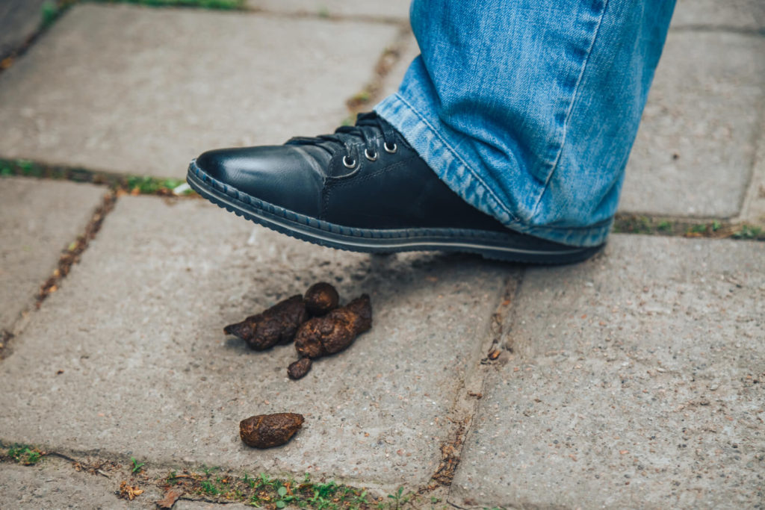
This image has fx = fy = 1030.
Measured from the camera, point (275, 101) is 98.9 centimeters away.
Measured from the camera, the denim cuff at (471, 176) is 73.6 centimeters away.
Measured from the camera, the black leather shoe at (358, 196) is 73.7 centimeters away.
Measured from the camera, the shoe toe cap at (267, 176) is 71.4 centimeters away.
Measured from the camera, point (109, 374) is 73.0 centimeters away.
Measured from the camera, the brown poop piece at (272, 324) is 74.0 centimeters away.
